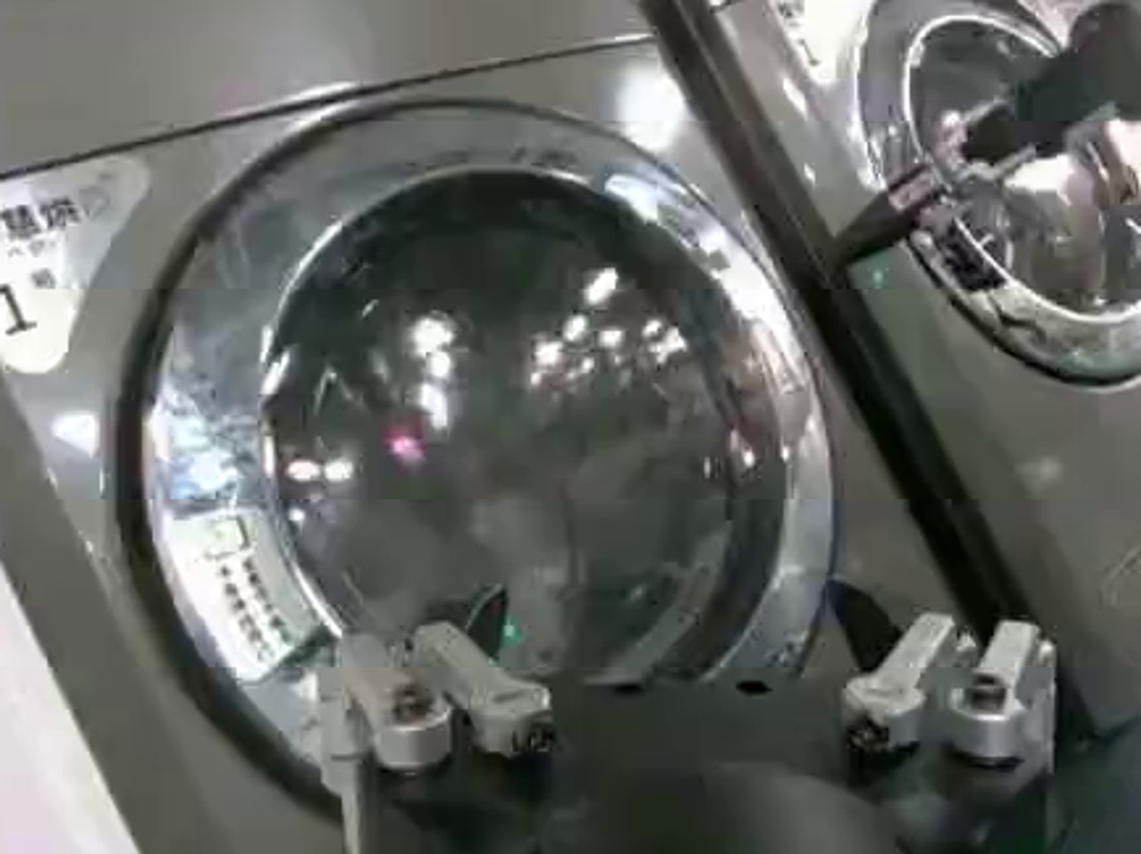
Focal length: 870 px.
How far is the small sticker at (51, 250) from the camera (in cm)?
58.2
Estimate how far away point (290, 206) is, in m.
0.601
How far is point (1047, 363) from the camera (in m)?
0.929
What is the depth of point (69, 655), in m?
0.518
